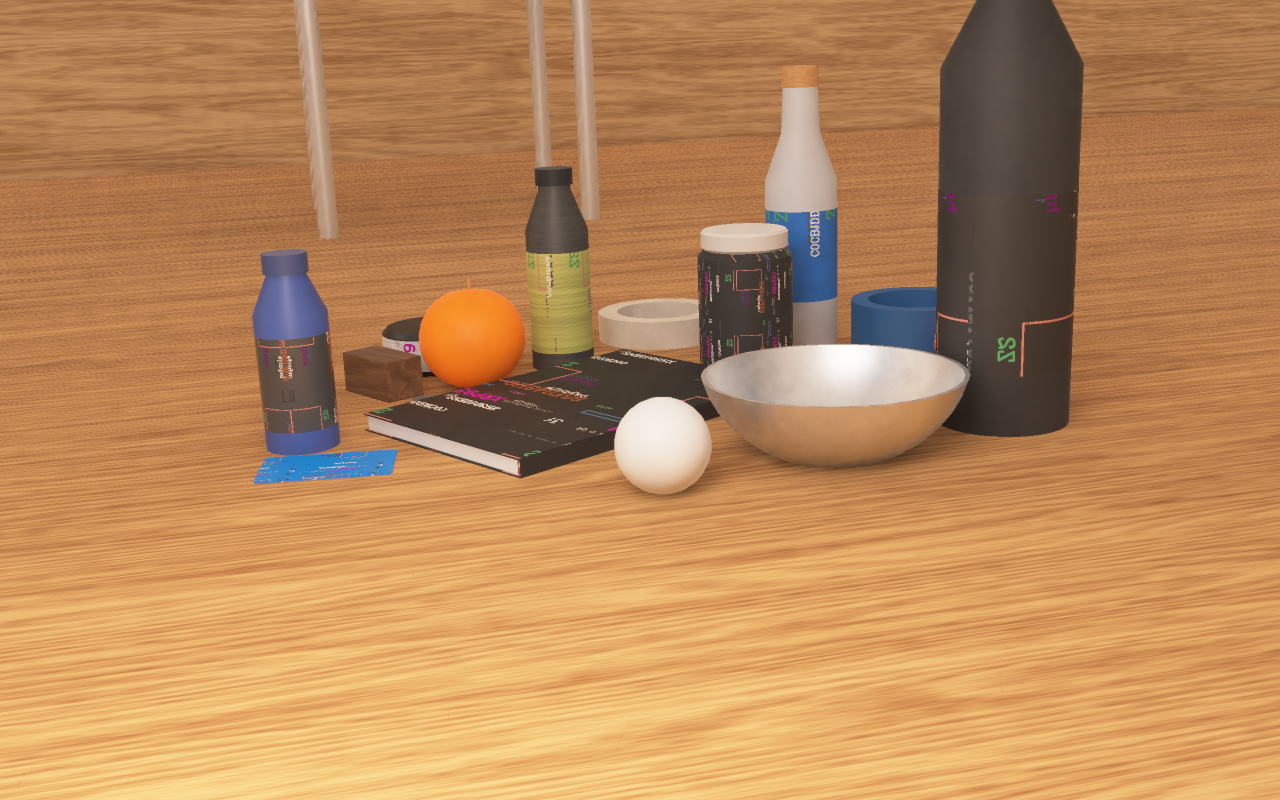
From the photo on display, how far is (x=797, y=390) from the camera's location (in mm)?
936

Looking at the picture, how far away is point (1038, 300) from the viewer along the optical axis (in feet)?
2.861

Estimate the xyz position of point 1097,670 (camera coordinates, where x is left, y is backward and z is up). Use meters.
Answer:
(-0.189, -0.570, -0.111)

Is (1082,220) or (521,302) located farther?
(1082,220)

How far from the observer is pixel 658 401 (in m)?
0.795

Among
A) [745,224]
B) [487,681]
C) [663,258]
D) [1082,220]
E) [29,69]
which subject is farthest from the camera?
[29,69]

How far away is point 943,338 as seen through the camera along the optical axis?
0.910 metres

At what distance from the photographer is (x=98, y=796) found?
1.653 ft

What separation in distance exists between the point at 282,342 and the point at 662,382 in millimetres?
277

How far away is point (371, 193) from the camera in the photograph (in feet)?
8.275

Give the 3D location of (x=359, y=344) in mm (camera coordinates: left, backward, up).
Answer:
(253, -1250, 50)

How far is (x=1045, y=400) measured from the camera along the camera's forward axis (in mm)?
891

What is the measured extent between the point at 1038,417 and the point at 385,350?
1.614 ft

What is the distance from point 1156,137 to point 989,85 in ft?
7.868

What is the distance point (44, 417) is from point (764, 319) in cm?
54.8

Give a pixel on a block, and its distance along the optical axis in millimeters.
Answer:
(383, 373), 1036 millimeters

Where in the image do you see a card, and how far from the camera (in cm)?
(326,466), 88.7 cm

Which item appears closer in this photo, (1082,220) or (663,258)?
(663,258)

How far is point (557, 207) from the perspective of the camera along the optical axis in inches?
42.90
